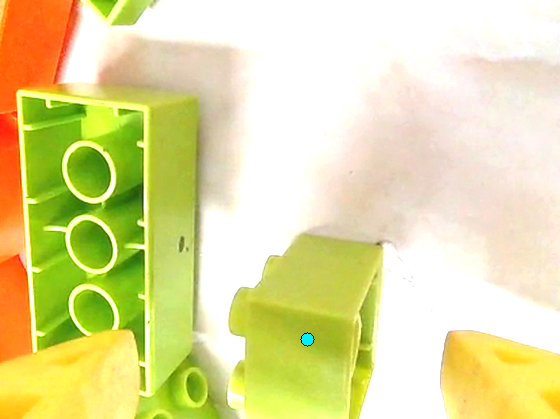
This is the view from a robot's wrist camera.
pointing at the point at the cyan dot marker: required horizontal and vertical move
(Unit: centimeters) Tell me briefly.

The offset is 0.3 centimeters right and 0.6 centimeters up.

